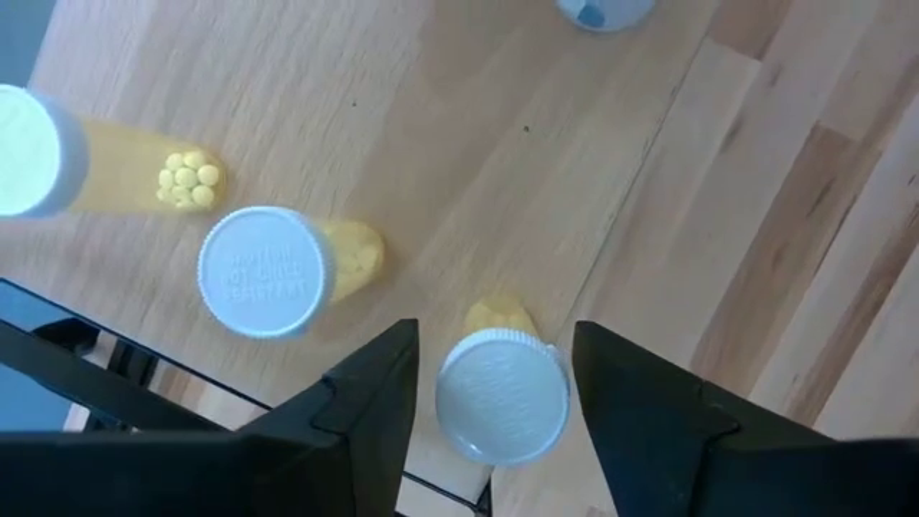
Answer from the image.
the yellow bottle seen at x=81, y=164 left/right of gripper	Left.
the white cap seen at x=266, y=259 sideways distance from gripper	Left by 4.8 cm.
